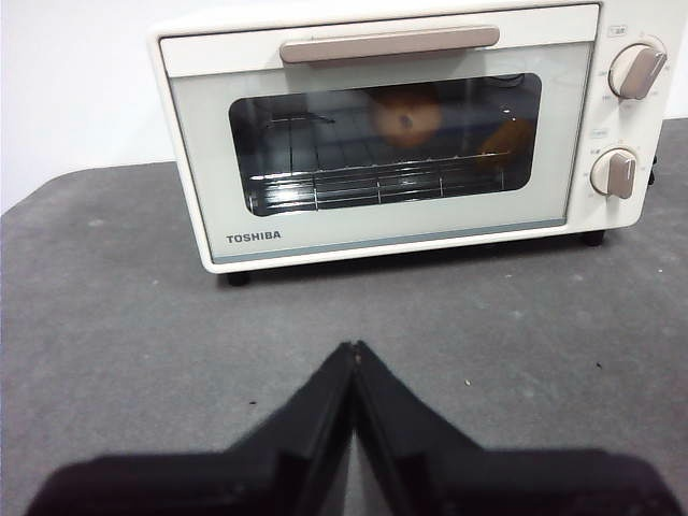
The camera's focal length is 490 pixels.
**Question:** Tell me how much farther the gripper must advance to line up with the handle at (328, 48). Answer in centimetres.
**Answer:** 21.3 cm

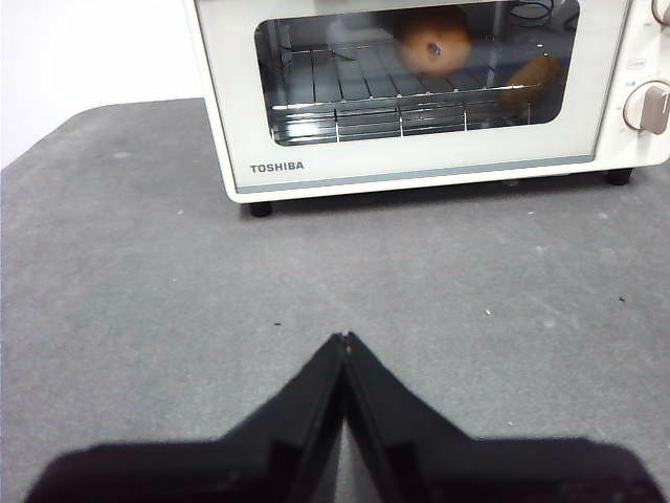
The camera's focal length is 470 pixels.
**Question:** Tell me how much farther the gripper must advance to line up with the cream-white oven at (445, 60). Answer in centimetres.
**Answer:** 25.9 cm

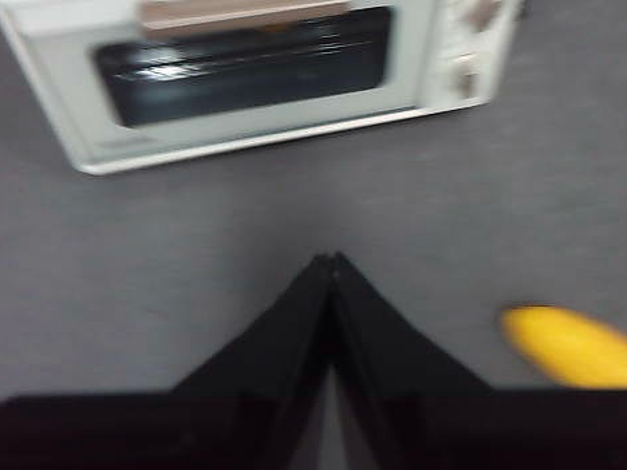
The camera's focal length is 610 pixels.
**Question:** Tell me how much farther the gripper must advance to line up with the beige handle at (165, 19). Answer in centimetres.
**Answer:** 28.0 cm

